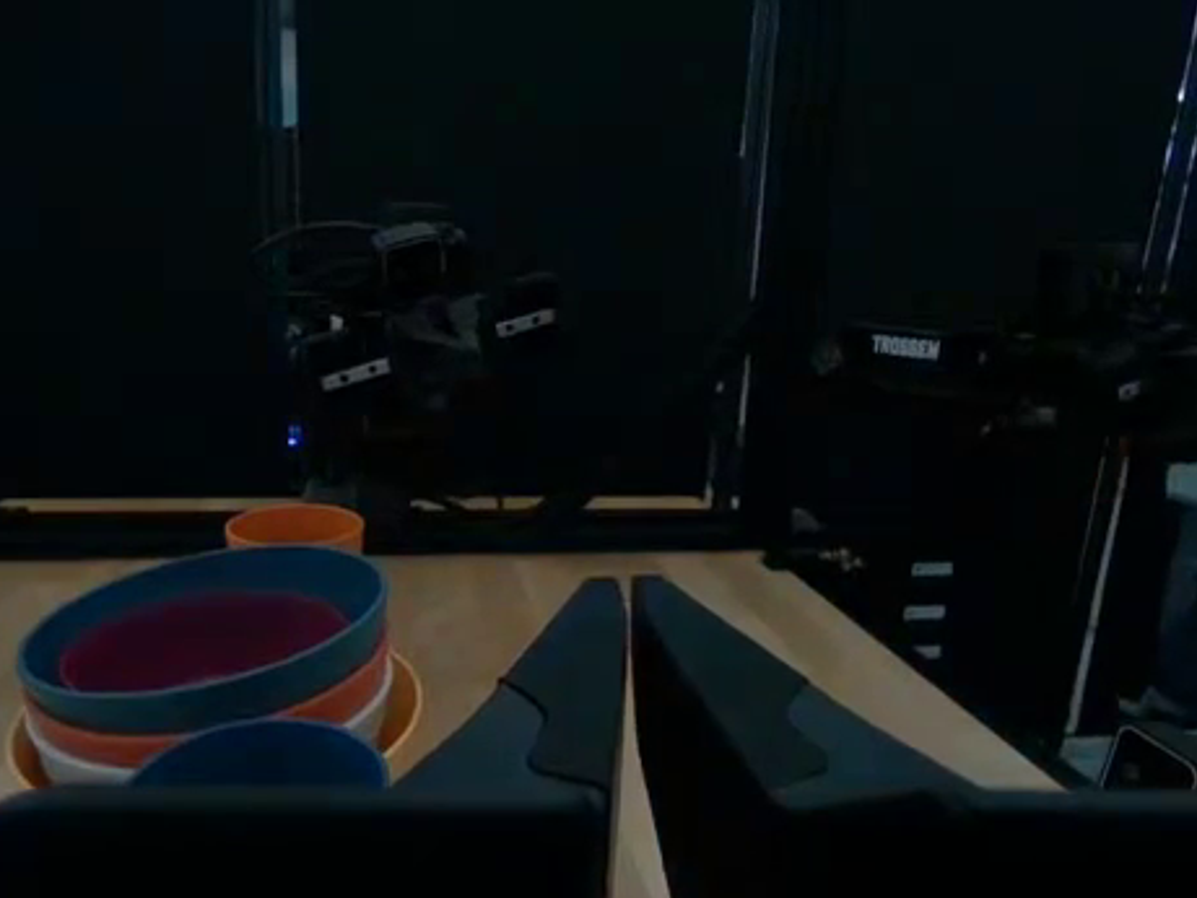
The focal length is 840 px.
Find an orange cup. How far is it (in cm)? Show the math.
Pixel: (292, 522)
Opposite edges: (227, 523), (362, 529)
Size in the image = √((362 − 227)² + (529 − 523)²) = 135 px
Real size ≈ 7.6 cm
Depth = focal length × real size / size in the image = 840 × 7.6 / 135 = 47.3 cm
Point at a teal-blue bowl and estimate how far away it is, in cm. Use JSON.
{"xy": [333, 574], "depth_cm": 40.8}
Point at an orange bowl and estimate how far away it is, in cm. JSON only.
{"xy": [401, 717], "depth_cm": 35.8}
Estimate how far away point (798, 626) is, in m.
0.634
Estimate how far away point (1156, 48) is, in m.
1.563
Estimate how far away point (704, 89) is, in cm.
140.5
